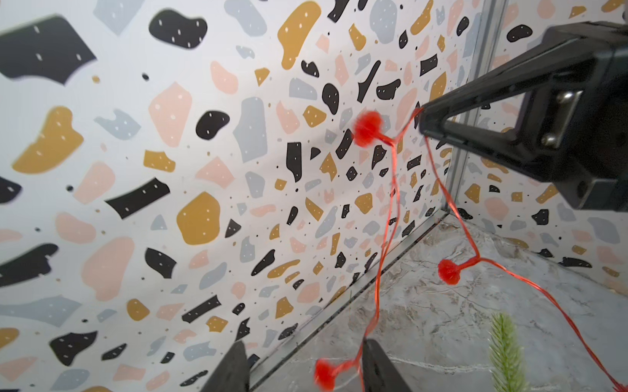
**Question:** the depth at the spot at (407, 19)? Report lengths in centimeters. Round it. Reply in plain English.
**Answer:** Looks like 41 centimeters.

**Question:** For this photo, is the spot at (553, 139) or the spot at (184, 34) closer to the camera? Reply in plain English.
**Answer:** I'd say the spot at (553, 139).

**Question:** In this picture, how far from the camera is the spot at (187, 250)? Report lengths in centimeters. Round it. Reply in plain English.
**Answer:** The camera is 31 centimeters from the spot at (187, 250).

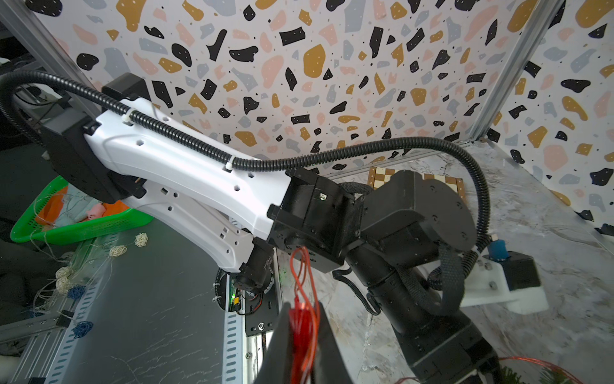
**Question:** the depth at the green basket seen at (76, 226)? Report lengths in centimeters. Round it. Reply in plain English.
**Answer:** Looks like 56 centimeters.

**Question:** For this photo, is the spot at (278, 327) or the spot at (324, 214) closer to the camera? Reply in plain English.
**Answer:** I'd say the spot at (278, 327).

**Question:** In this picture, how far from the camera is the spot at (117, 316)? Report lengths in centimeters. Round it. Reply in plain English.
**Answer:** The camera is 50 centimeters from the spot at (117, 316).

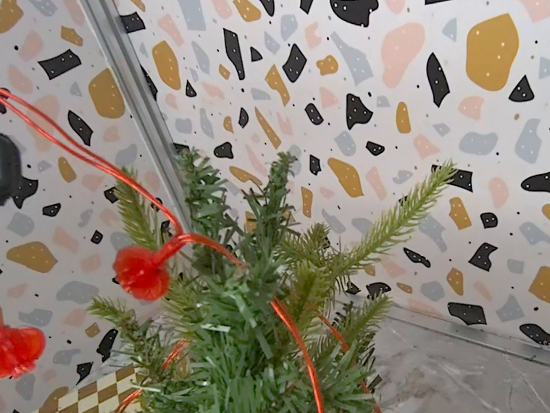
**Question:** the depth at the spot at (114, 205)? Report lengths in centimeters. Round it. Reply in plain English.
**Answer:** Looks like 88 centimeters.

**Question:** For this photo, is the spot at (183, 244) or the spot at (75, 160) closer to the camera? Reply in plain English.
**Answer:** I'd say the spot at (183, 244).

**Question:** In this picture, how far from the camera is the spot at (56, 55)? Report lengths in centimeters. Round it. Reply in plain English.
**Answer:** The camera is 81 centimeters from the spot at (56, 55).

